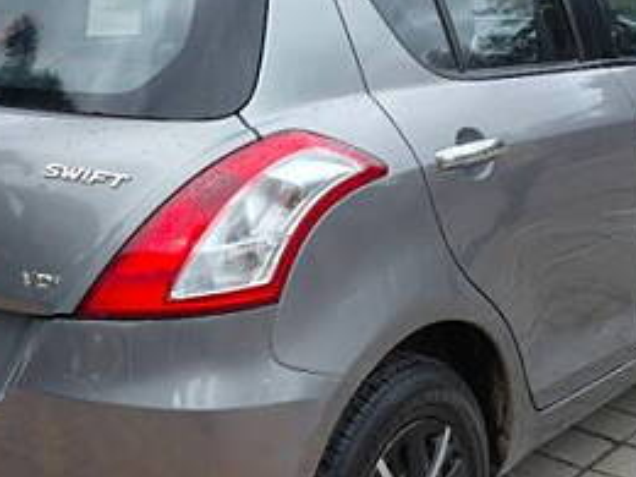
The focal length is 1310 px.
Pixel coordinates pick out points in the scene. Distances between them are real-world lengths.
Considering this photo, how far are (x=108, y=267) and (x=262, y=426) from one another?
15.4 inches

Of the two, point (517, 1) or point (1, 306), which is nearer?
point (1, 306)

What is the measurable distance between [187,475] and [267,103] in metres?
0.70

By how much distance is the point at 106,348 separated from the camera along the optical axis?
231 cm

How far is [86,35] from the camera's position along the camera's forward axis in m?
2.64

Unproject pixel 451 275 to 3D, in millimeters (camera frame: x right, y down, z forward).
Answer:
(273, 75, 2702)

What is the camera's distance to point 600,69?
11.0 feet

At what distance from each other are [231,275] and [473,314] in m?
0.68

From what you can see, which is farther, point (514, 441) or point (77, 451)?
point (514, 441)

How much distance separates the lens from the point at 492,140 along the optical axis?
2856 mm

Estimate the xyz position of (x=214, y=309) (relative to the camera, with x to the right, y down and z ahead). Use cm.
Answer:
(-18, 12, 230)

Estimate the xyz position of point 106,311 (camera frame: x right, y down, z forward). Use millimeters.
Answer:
(-374, 129, 2310)

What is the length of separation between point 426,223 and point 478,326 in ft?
1.00

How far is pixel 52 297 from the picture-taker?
7.72 ft

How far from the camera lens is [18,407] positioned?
2.39 meters

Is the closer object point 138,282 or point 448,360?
point 138,282

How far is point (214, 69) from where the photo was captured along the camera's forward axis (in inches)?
97.9

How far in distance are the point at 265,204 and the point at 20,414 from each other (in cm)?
59

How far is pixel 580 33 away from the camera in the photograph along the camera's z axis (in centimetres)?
334

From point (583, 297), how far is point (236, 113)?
118 cm

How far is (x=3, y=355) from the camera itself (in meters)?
2.43
